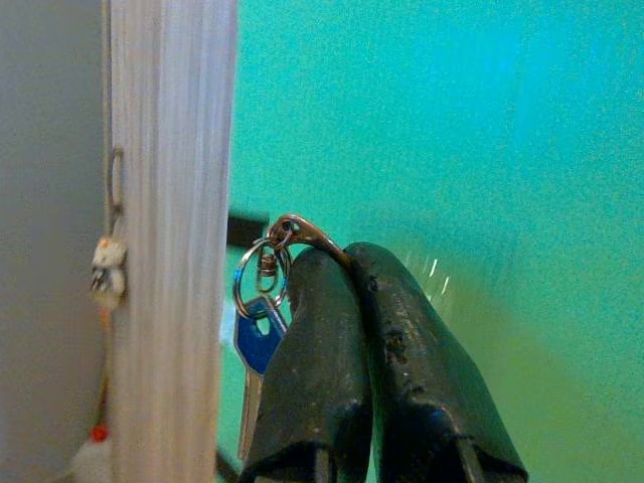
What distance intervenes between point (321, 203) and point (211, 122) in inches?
9.60

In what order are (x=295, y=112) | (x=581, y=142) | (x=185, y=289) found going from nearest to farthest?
1. (x=581, y=142)
2. (x=295, y=112)
3. (x=185, y=289)

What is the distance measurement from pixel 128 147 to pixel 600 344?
0.510 m

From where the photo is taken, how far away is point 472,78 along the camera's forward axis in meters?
0.120

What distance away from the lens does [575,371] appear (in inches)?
4.52

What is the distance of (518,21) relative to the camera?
11.1cm

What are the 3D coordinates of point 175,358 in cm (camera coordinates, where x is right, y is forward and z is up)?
(-16.5, 45.3, -13.5)

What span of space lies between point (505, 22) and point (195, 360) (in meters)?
0.407

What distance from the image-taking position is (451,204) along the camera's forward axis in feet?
0.421

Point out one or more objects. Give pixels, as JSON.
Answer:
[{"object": "key ring", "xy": [263, 263]}]

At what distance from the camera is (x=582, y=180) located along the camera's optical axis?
4.26 inches

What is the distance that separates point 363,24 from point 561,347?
0.120 m

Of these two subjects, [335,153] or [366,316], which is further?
[335,153]

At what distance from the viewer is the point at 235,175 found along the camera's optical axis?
0.188 metres

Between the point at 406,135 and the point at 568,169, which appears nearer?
the point at 568,169

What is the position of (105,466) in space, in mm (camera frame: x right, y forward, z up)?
(-352, 652, -370)

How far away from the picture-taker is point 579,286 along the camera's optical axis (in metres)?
0.112

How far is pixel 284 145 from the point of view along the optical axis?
168mm
